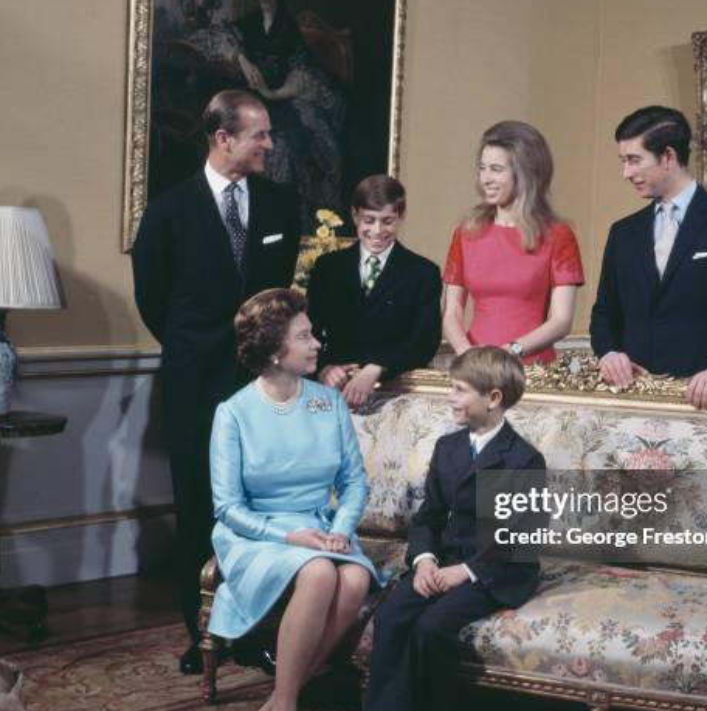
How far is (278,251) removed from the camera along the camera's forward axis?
4792mm

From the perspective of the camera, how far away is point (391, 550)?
172 inches

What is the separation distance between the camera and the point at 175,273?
184 inches

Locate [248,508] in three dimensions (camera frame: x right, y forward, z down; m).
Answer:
(-0.31, 4.06, 0.46)

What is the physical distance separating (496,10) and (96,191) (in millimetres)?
2740

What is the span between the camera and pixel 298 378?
163 inches

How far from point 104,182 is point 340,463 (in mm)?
2271

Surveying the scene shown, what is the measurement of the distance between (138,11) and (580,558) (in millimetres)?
3087

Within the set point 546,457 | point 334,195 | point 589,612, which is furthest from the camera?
point 334,195

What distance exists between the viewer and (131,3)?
5816mm

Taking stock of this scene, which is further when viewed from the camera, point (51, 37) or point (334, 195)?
point (334, 195)

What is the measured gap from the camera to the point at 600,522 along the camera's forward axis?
430 centimetres

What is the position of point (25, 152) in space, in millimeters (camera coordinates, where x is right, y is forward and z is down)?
(-1340, 5561, -830)

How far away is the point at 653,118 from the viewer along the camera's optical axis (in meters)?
4.14

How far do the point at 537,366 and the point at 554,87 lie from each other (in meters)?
3.54

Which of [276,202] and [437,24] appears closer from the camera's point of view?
[276,202]

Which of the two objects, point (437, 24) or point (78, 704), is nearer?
point (78, 704)

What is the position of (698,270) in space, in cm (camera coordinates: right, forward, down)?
(109, 422, -27)

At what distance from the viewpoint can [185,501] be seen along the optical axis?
4.70 m

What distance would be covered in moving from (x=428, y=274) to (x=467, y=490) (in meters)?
1.05

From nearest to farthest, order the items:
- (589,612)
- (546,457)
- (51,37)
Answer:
(589,612)
(546,457)
(51,37)

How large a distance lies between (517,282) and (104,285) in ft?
6.89

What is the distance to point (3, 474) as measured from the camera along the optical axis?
5.66m
